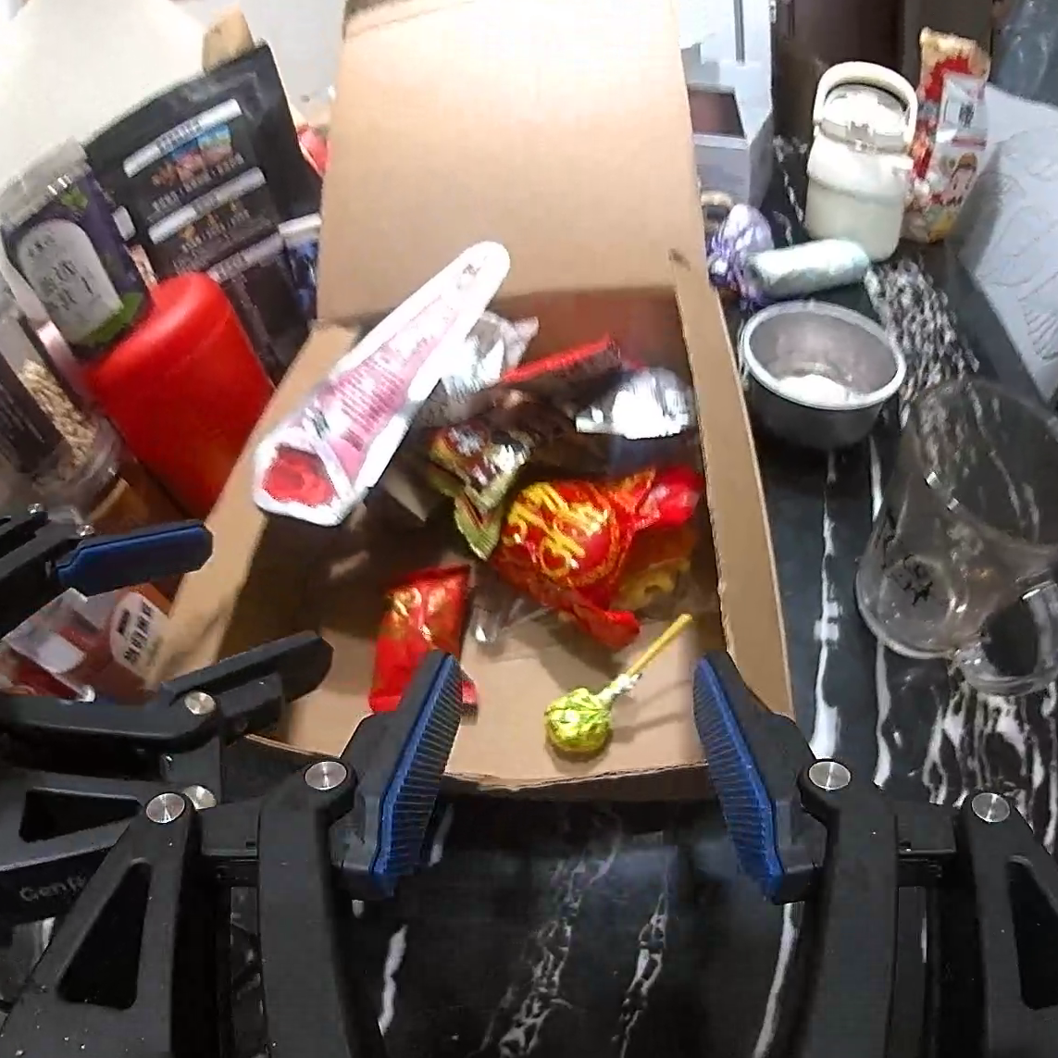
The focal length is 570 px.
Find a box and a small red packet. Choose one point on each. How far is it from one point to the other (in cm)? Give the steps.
Box: pixel (493, 105), depth ~ 27.6 cm
Small red packet: pixel (427, 602), depth ~ 25.2 cm
Gap across the image ~ 28.6 cm
Depth gap = 27.6 - 25.2 = 2.4 cm
Total distance = sqrt(gap across the image**2 + depth gap**2) = sqrt(28.6**2 + 2.4**2) = 28.7 cm
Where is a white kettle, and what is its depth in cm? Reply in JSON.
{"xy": [864, 134], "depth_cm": 36.1}
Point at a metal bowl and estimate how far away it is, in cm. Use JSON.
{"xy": [786, 342], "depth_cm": 33.9}
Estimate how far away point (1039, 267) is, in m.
0.39
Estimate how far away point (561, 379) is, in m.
0.23
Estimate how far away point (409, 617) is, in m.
0.25
